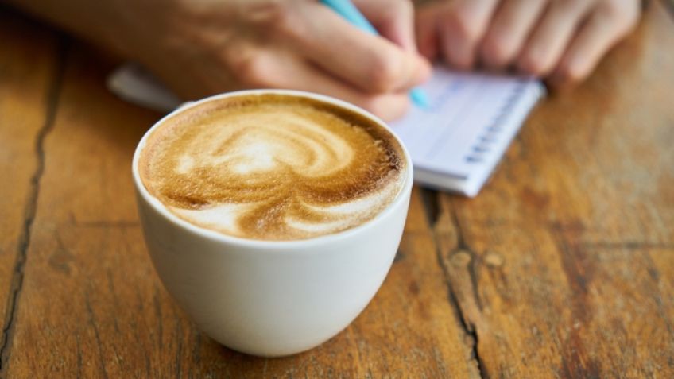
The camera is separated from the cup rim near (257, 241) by 376 millimeters.
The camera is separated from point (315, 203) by 402 millimeters.
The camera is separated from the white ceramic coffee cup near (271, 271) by 382 millimeters.
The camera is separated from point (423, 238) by 514 millimeters.
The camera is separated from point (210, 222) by 387 millimeters.
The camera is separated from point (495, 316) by 467 millimeters.
